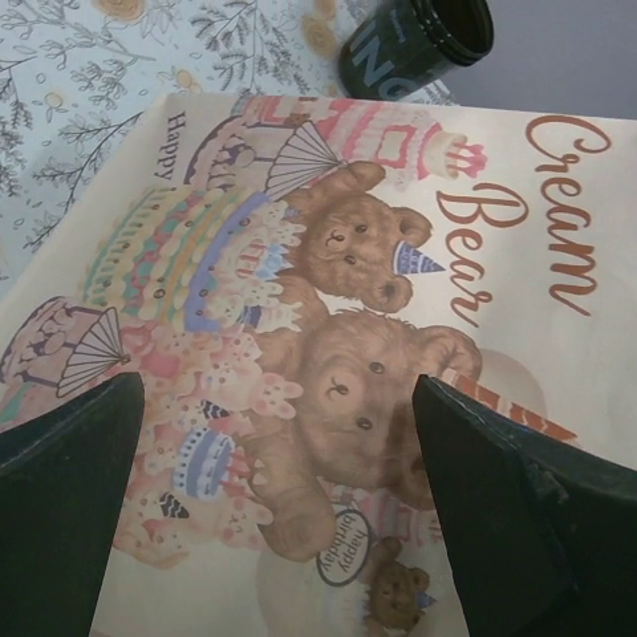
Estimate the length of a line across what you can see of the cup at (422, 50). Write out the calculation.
Actual size ≈ 11.7 cm
Edges: (341, 50), (489, 50)
Size in pixels = 489 - 341 = 148 px
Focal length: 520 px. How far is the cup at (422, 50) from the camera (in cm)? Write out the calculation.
Distance = focal length × actual size / size in pixels = 520 × 11.7 / 148 = 41.1 cm
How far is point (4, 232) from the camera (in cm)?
26.4
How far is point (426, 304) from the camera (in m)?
0.170
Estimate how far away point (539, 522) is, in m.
0.078
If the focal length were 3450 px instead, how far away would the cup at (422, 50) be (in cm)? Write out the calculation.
Distance = focal length × actual size / size in pixels = 3450 × 11.7 / 148 = 272.7 cm
